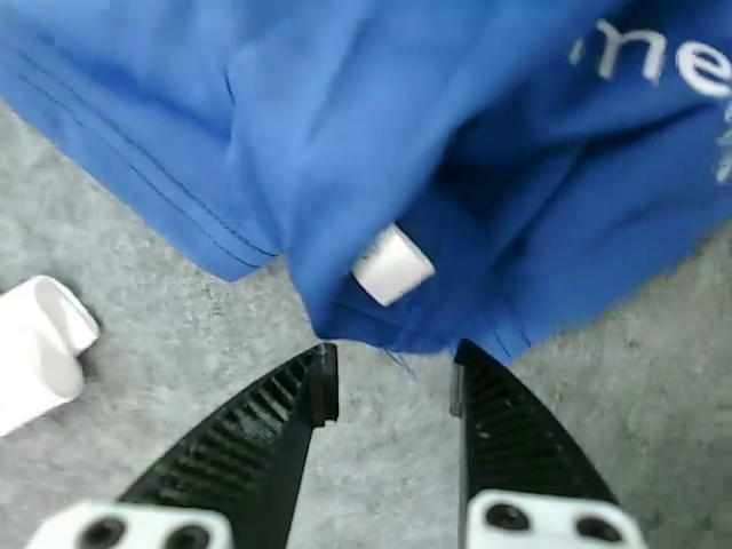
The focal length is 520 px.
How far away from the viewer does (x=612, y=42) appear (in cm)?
13.7

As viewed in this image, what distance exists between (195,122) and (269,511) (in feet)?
0.401

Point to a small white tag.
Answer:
[394, 263]

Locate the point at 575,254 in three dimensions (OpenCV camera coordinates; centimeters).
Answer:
(6.4, -0.4, 15.1)

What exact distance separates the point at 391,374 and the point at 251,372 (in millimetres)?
48

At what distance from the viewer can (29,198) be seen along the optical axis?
181 mm

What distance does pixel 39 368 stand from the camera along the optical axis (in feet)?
0.564

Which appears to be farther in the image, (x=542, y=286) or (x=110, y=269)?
(x=110, y=269)

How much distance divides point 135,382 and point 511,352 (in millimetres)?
129

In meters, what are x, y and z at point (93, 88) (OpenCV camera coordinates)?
(-0.085, -0.059, 0.170)

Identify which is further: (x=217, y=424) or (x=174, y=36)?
(x=174, y=36)

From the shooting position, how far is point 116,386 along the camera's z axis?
0.609ft

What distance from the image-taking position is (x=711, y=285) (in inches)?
5.95

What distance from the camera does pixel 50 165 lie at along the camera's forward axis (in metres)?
0.177

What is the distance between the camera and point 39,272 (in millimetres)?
184

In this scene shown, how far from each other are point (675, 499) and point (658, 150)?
0.107 m

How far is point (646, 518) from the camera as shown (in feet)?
0.535

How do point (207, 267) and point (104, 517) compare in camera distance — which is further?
point (207, 267)
